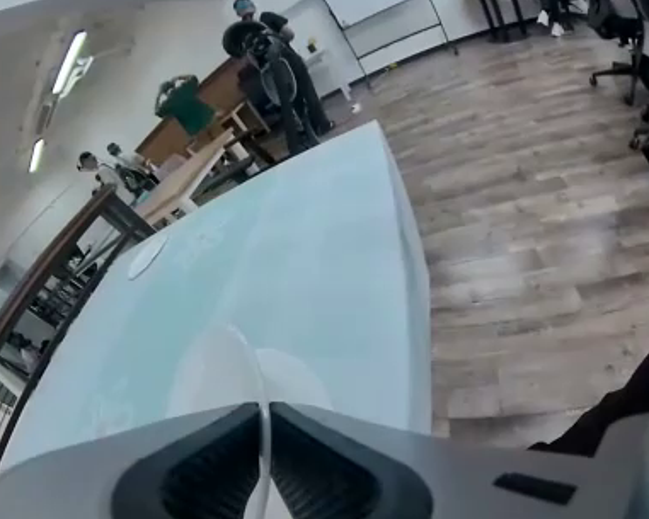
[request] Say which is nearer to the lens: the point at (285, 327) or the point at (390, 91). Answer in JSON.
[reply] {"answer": "point at (285, 327)"}
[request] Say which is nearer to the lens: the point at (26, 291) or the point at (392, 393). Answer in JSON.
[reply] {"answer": "point at (392, 393)"}
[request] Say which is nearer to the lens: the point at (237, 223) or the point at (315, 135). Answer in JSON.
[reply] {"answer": "point at (237, 223)"}
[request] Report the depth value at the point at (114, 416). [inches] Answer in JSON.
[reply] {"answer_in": 8.8}
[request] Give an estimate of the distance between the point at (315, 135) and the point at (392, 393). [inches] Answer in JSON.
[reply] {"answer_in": 50.7}
